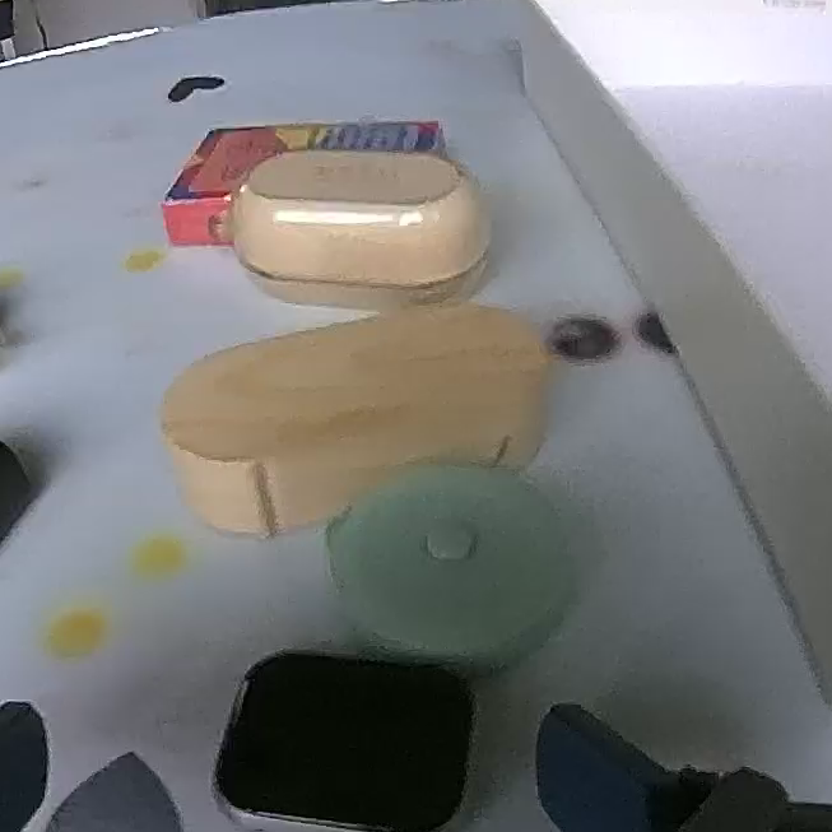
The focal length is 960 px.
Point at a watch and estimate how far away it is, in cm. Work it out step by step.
Position in the image: (344, 748)
Opposite edges: (219, 743), (470, 775)
Apparent size = √((470 - 219)² + (775 - 743)²) = 253 px
Physical size ≈ 4.3 cm
Distance = focal length · physical size / apparent size = 960 · 4.3 / 253 = 16.3 cm
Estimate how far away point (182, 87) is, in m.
0.417
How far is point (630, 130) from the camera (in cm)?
23.0
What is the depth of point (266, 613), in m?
0.195
